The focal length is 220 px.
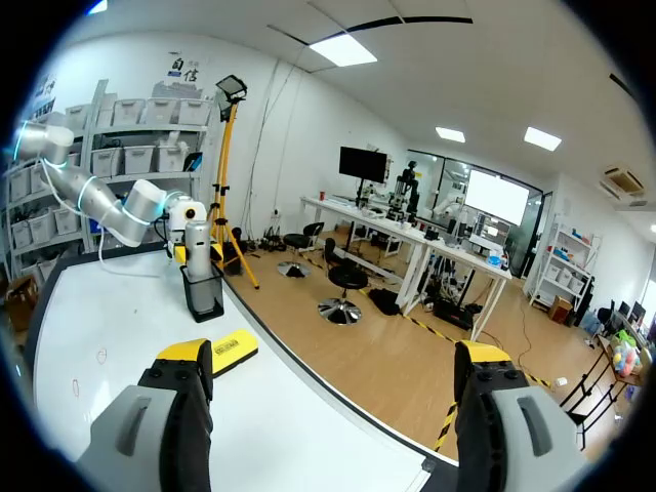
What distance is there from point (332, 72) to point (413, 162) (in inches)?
85.49

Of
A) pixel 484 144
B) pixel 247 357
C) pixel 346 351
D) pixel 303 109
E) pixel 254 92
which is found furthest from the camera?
pixel 484 144

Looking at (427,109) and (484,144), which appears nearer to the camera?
(427,109)

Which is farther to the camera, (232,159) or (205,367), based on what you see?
(232,159)

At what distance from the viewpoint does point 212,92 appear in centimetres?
161.3

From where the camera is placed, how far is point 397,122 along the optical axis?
13.268 ft

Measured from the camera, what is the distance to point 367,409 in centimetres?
94.8

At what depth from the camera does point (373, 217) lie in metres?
2.149

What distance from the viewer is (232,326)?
1.251 ft

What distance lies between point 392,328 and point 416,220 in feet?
5.311

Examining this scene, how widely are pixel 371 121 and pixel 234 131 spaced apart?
2.874 meters

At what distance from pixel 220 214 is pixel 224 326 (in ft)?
5.328

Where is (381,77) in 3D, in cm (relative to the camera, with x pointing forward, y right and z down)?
(228.1, 68.5, -246.3)

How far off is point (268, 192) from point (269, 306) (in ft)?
5.696

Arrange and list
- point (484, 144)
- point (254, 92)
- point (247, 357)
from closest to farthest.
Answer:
point (247, 357) < point (254, 92) < point (484, 144)

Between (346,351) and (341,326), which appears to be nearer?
(346,351)

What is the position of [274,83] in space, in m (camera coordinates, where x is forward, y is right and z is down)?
(2.153, -0.786, -2.219)

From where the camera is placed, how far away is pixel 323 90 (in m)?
2.744

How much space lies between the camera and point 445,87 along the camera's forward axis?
6.555 ft

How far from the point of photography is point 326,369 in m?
1.200

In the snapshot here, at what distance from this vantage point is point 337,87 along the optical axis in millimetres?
2899

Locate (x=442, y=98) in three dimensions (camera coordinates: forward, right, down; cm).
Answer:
(235.3, 164.0, -229.2)

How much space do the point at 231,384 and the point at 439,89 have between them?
3489 millimetres
